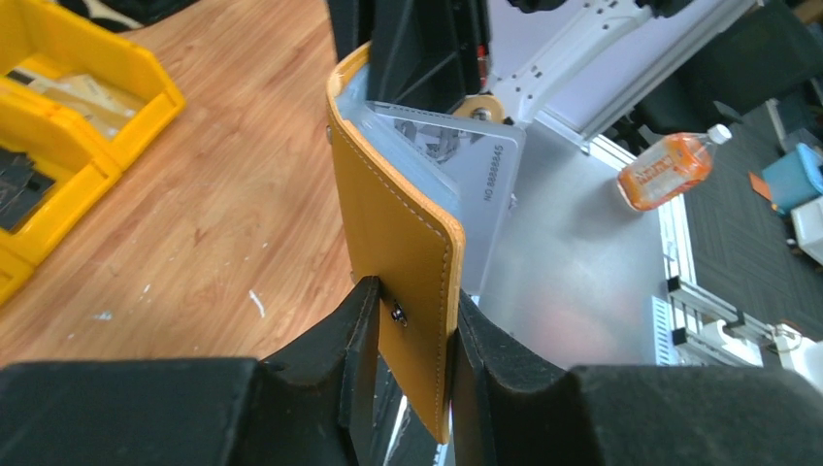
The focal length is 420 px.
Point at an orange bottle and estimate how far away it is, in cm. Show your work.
Location: (675, 162)
Edges: (661, 140), (691, 187)
Size in the image = sqrt((691 - 661)^2 + (187 - 140)^2) = 56 px
Actual size ≈ 10.2 cm
Depth = focal length * actual size / size in the image = 420 * 10.2 / 56 = 76.5 cm
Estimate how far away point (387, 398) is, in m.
0.469
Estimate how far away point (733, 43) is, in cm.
213.5
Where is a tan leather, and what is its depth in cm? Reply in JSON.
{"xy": [404, 235], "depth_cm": 11.7}
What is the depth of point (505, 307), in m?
0.598
